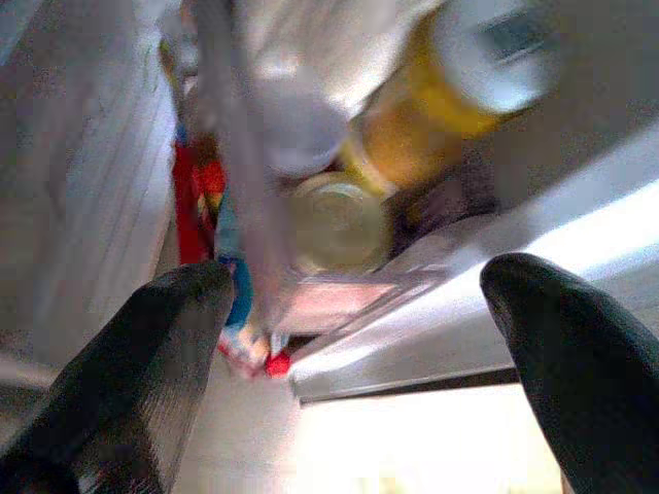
Query: closest to cam between the spot at column 560, row 316 and the spot at column 276, row 440?
Result: spot at column 560, row 316
Query: From this vantage point, how far off is the spot at column 112, row 356? I need it in centimetres.
Result: 6.2
Query: The spot at column 157, row 376 is how far from the camera? I need it in centimetres.
Result: 6.2
